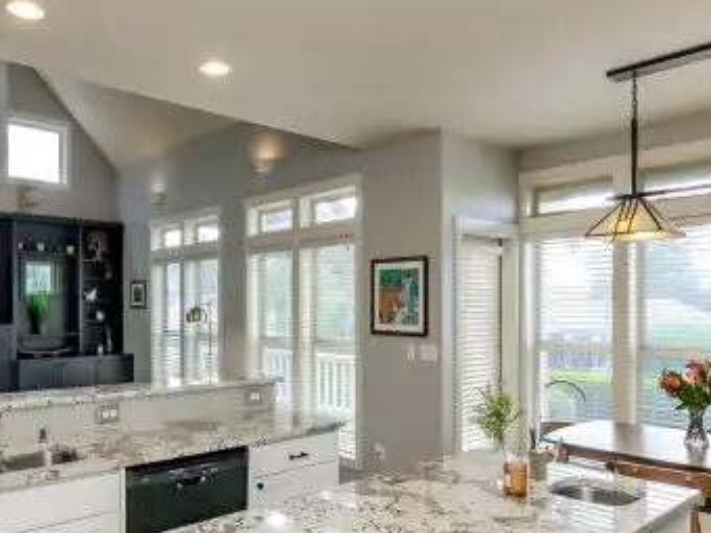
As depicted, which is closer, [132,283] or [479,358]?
[479,358]

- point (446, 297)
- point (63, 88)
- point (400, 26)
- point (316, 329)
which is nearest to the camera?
point (400, 26)

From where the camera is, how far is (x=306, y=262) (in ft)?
19.1

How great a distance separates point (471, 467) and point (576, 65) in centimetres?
240

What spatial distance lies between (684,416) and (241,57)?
12.2 feet

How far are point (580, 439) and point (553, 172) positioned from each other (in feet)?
7.83

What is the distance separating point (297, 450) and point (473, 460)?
3.23 ft

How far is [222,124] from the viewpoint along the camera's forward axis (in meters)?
6.63

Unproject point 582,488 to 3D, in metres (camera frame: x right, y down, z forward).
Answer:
(0.75, 0.74, 2.08)

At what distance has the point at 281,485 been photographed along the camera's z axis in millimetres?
2957

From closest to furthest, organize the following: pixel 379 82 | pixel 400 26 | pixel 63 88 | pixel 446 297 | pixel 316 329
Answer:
1. pixel 400 26
2. pixel 379 82
3. pixel 446 297
4. pixel 316 329
5. pixel 63 88

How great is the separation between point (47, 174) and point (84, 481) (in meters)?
6.87

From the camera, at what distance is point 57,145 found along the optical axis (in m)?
8.33

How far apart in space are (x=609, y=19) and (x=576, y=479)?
2.13 meters

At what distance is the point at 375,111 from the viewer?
4454mm

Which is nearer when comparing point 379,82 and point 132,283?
point 379,82

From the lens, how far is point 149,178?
25.8 ft

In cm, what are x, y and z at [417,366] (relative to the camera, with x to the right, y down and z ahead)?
(47, 78, 485)

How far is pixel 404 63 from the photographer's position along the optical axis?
3646 mm

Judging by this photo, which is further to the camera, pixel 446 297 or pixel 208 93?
pixel 446 297

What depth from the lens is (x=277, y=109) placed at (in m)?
4.39

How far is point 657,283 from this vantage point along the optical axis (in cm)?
464

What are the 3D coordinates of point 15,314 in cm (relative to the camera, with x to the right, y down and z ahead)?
(-408, 59, 754)
